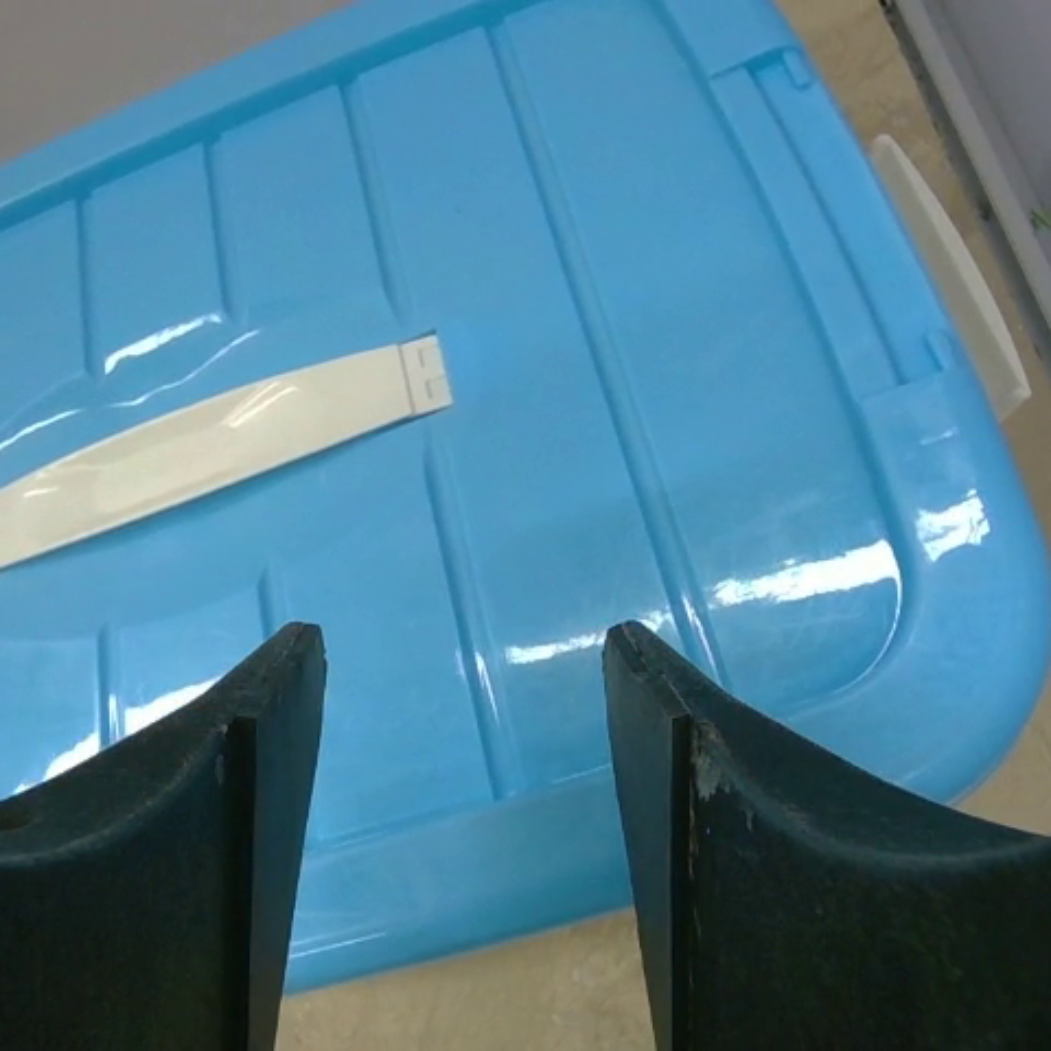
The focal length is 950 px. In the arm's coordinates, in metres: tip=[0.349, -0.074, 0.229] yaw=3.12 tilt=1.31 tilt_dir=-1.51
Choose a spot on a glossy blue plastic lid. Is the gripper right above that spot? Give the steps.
Glossy blue plastic lid: at (555, 180)
Going straight down, the gripper lands at: (519, 687)
Error right in the image ≈ 0.012 m
Error up in the image ≈ 0.117 m
Image right, in the arm's axes = (cos(yaw), sin(yaw)) = (cos(3.12), sin(3.12)) = (-1.000, 0.022)
Image up, in the arm's axes = (-sin(yaw), cos(yaw)) = (-0.022, -1.000)
Move = error right × image right + error up × image up = 0.012 × (-1.000, 0.022) + 0.117 × (-0.022, -1.000) = (-0.015, -0.117) m
New position = tip + move = (0.349, -0.074) + (-0.015, -0.117) = (0.334, -0.191) m
Length of the move = √((-0.015)² + (-0.117)²) = 0.118 m
Lined up (within 0.02 m)? 0.118 ≥ 0.02, so no
